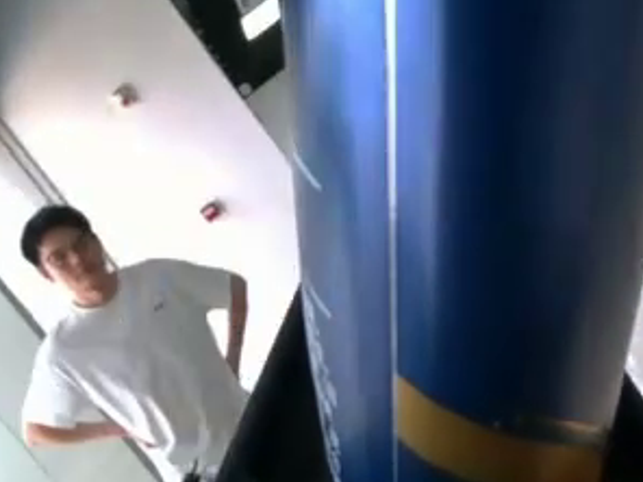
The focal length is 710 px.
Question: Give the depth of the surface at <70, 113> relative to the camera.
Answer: Around 371 cm.

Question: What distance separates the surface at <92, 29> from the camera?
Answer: Around 369 cm.

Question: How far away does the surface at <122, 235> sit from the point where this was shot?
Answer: Around 368 cm.

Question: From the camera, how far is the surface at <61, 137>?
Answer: Around 372 cm.

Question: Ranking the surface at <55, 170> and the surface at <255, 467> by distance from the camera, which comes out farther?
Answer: The surface at <55, 170>.

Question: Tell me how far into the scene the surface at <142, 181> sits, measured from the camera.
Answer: Around 367 cm.

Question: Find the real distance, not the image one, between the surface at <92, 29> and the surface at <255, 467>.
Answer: Around 393 cm.

